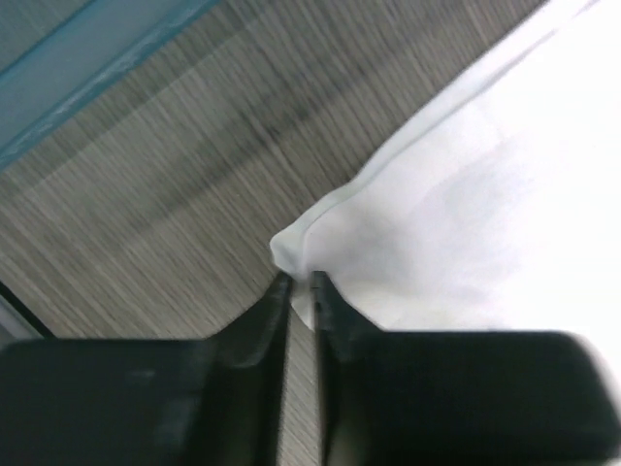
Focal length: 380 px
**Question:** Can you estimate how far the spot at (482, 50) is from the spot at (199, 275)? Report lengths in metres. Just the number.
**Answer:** 0.134

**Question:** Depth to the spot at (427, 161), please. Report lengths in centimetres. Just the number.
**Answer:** 14.3

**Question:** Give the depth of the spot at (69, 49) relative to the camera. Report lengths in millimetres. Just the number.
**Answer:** 128

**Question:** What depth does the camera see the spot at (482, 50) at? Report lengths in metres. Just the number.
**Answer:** 0.134

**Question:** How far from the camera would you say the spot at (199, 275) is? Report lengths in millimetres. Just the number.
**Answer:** 151

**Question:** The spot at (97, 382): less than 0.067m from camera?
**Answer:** yes

